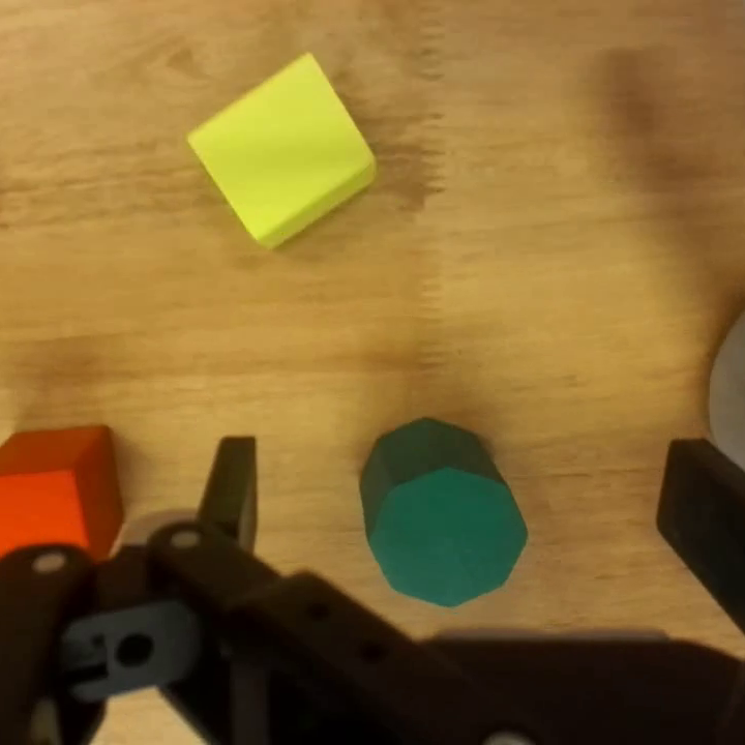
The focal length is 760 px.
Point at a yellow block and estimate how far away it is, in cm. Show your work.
Position in the image: (282, 150)
Edge pixels: (224, 196), (348, 112)
Span in pixels = √((348 − 224)² + (196 − 112)²) = 150 px
Physical span ≈ 3.4 cm
Depth = focal length × physical span ÷ span in pixels = 760 × 3.4 ÷ 150 = 17.2 cm
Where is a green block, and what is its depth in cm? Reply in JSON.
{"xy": [447, 533], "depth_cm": 18.6}
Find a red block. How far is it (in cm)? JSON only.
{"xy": [32, 511], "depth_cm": 18.8}
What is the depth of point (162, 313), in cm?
21.1
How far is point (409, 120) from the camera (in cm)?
19.9
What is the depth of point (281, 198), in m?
0.175
